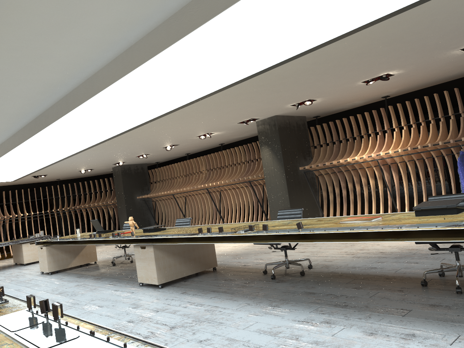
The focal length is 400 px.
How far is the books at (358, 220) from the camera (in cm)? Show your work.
Opposite edges: (340, 221), (381, 218)
Actual size: about 40.4 cm
Size in pixels = sqrt((381 - 340)^2 + (221 - 218)^2) = 41 px
Depth = focal length * actual size / size in pixels = 400 * 40.4 / 41 = 394.1 cm
